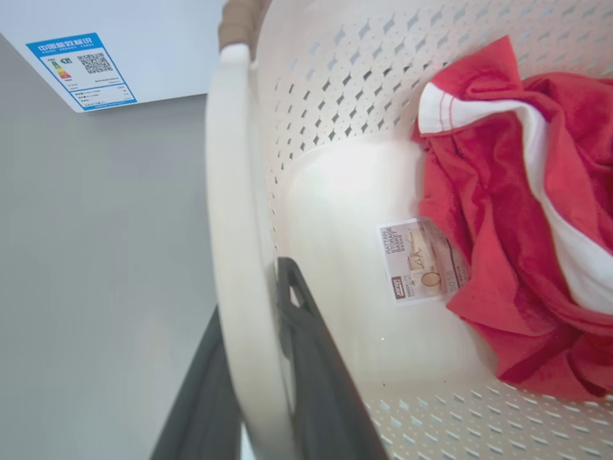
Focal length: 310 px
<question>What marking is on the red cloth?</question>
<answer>A white stripe</answer>
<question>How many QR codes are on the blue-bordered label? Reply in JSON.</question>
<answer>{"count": 1}</answer>
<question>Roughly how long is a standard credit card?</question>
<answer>About 8.5 centimetres</answer>
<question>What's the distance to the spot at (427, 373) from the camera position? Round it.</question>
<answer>About 22 centimetres</answer>
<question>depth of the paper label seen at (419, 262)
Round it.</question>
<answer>About 24 centimetres</answer>
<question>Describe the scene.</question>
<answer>A white plastic basket with perforated sides holds a crumpled red and white cloth, with a sticker on the basket's bottom. Dark gripper fingers are at the basket's rim. To the left is a plain grey surface, with part of a white object bearing a blue and white label at the top.</answer>
